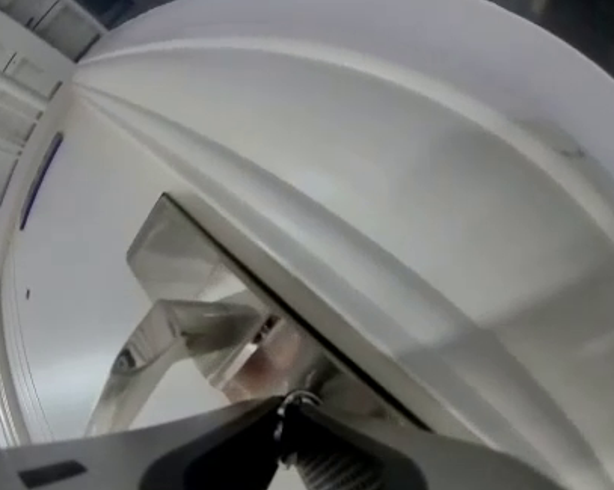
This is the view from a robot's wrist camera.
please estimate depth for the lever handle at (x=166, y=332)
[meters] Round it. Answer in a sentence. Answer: From the viewpoint of this photo, the lever handle at (x=166, y=332) is 0.09 meters away.
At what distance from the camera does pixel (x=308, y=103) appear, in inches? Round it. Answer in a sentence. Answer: Measured from the camera, pixel (x=308, y=103) is 4 inches away.
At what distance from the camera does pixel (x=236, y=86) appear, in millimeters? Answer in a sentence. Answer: Measured from the camera, pixel (x=236, y=86) is 125 millimeters away.
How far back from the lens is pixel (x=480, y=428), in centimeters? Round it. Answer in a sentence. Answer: The distance between the lens and pixel (x=480, y=428) is 6 centimeters.
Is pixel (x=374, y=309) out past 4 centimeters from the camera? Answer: yes
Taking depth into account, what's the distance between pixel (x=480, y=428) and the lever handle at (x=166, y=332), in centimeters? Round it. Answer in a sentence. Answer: The vector from pixel (x=480, y=428) to the lever handle at (x=166, y=332) has a length of 15 centimeters.
